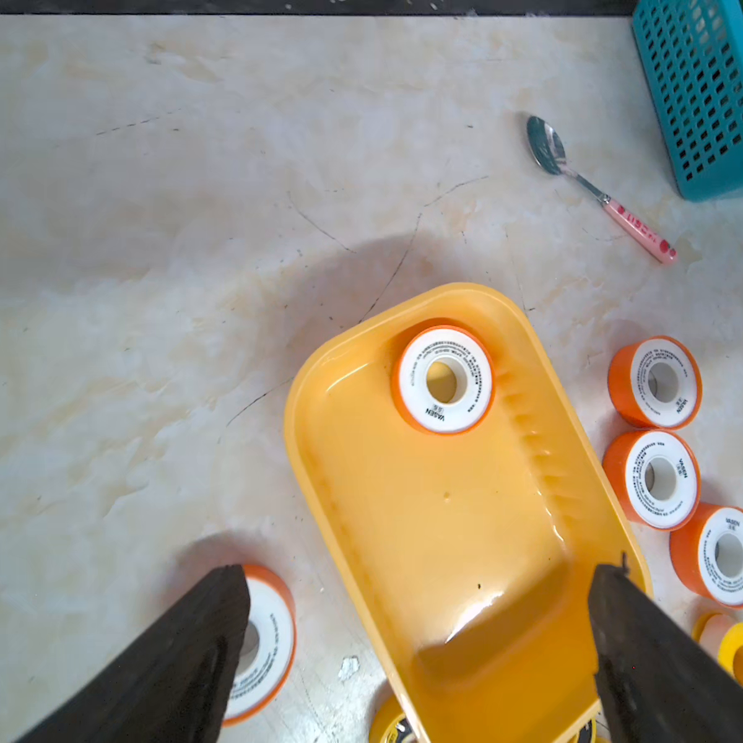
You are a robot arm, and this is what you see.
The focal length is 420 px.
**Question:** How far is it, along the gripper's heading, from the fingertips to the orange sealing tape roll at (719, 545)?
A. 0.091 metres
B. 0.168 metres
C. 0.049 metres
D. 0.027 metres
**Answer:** B

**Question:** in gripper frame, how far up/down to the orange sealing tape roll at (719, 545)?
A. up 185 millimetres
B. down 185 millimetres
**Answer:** B

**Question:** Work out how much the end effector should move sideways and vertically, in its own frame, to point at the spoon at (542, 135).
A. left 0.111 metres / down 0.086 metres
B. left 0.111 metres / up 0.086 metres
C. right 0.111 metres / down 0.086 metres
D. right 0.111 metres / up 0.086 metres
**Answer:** D

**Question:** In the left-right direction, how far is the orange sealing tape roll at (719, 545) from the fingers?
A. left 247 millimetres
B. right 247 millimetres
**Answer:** B

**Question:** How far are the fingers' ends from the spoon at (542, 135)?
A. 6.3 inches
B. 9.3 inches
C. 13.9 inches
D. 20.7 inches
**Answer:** C

